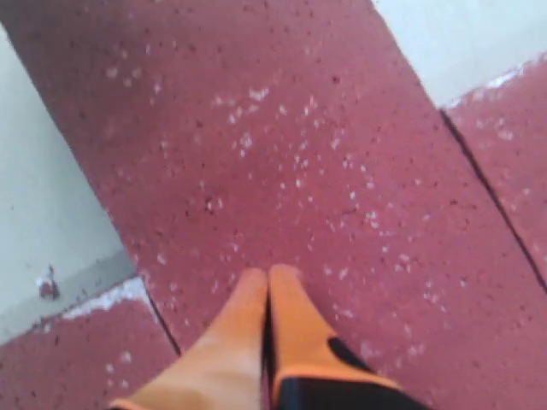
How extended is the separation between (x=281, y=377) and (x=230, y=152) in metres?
0.09

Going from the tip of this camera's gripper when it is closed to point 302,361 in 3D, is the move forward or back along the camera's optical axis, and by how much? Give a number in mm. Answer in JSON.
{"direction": "back", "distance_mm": 48}

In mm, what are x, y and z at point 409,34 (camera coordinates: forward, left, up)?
(187, -60, 67)

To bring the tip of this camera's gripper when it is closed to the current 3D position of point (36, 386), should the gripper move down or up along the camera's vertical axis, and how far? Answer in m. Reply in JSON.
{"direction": "down", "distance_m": 0.039}

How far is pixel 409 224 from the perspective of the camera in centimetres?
13.9

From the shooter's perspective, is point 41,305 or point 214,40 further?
point 41,305

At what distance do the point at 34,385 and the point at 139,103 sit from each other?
0.349 ft

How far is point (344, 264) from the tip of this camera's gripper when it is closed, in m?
0.03

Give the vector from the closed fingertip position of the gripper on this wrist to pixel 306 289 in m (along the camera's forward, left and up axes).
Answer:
(0.022, -0.012, -0.003)

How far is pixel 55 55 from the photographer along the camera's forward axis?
0.486 feet

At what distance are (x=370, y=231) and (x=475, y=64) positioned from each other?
0.10 meters

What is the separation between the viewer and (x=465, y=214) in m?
0.14

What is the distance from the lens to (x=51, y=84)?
148 mm

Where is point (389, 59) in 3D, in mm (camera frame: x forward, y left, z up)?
(140, -39, 42)

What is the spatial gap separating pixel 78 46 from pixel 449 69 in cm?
15.0

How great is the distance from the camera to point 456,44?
7.31 inches

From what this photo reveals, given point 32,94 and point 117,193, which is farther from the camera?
point 32,94

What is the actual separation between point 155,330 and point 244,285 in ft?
0.20

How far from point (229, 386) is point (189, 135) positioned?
0.316 ft

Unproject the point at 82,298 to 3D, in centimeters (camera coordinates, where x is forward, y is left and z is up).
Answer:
(19.9, 8.9, -5.2)

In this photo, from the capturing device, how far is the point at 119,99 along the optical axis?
0.15 metres

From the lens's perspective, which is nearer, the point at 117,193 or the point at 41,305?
the point at 117,193

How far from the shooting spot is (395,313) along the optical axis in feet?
0.46

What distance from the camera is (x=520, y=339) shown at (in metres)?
0.14

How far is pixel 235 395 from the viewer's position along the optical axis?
61 millimetres
